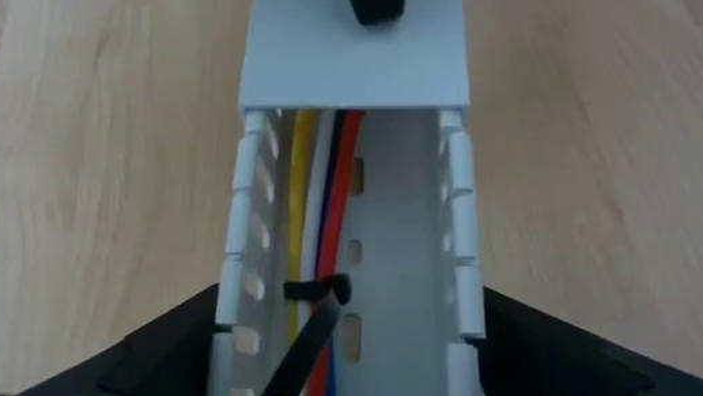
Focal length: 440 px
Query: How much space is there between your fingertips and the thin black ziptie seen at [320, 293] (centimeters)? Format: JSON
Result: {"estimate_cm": 0.9}
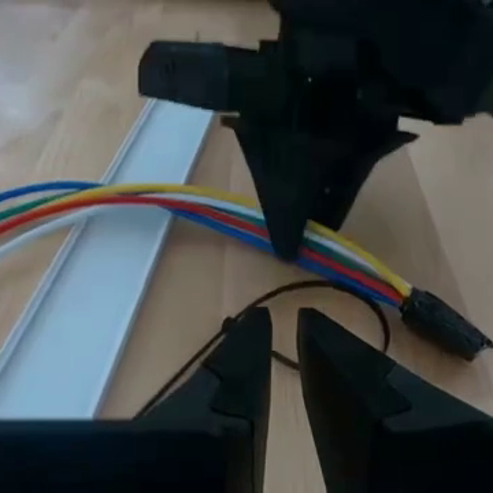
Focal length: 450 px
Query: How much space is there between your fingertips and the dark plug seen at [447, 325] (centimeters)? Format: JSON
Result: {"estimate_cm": 13.3}
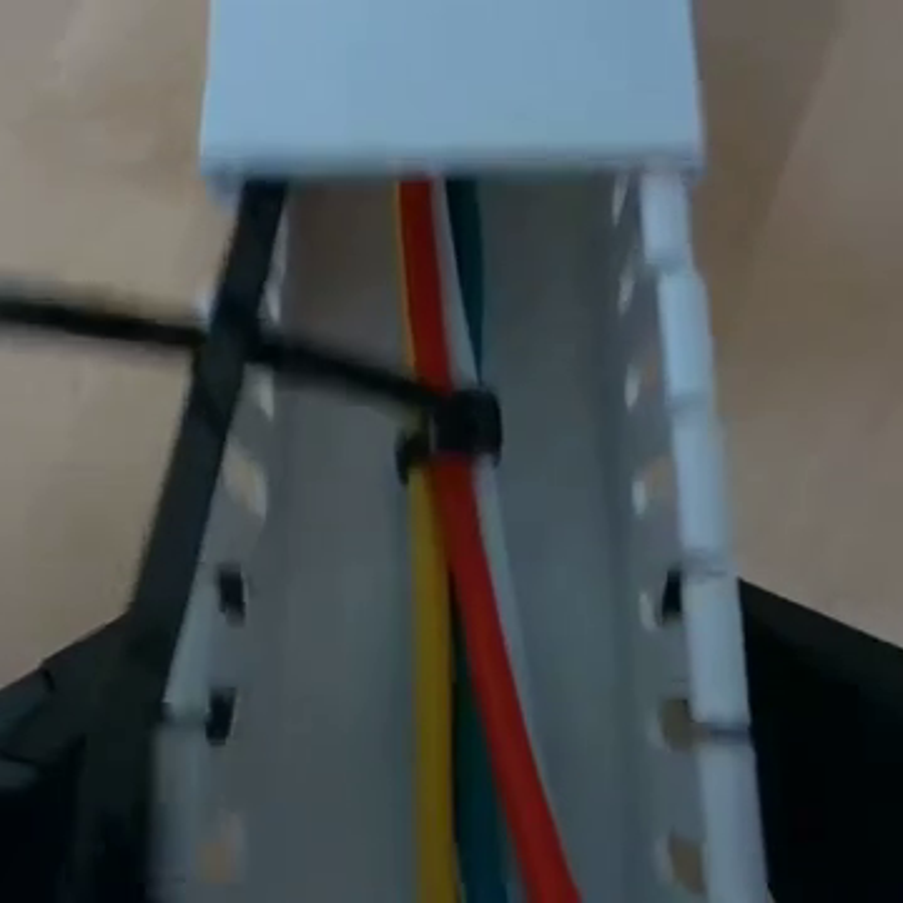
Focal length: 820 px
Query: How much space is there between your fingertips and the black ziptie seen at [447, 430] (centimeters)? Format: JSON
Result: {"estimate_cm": 2.3}
